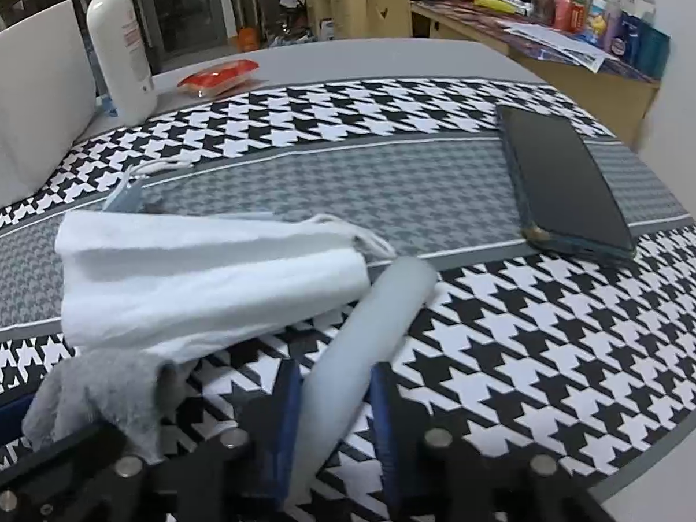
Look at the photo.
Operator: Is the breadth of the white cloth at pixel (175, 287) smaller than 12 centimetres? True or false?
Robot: True
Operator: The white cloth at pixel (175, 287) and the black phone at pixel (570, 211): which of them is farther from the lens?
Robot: The black phone
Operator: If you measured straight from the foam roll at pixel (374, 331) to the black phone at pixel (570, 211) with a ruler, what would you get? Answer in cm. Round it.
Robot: Approximately 14 centimetres
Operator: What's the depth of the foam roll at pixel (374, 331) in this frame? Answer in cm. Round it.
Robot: Approximately 13 centimetres
